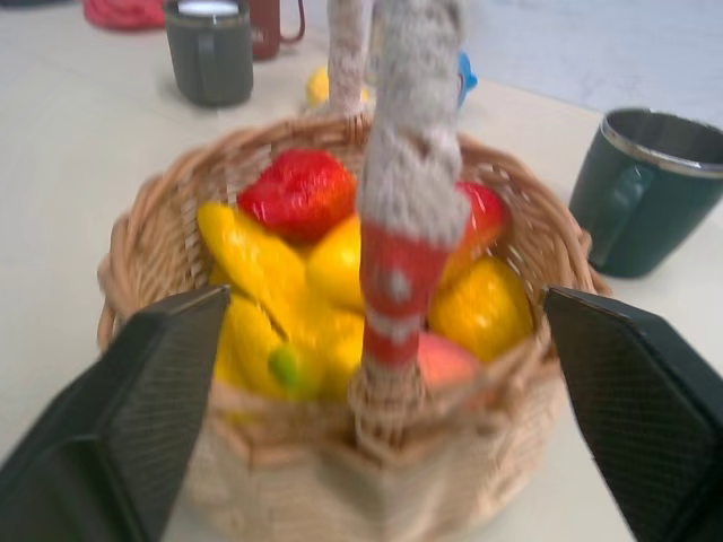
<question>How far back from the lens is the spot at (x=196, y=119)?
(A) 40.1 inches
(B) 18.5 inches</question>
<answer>(B)</answer>
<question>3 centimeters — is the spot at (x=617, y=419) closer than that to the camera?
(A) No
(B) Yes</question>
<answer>(A)</answer>
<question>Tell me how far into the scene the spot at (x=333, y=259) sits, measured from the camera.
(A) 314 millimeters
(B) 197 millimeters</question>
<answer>(B)</answer>
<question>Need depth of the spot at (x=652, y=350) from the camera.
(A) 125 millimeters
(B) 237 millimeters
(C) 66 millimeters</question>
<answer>(C)</answer>
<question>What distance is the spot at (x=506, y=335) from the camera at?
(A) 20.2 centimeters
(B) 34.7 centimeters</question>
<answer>(A)</answer>
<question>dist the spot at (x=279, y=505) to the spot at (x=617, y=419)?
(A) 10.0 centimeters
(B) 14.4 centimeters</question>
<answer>(A)</answer>
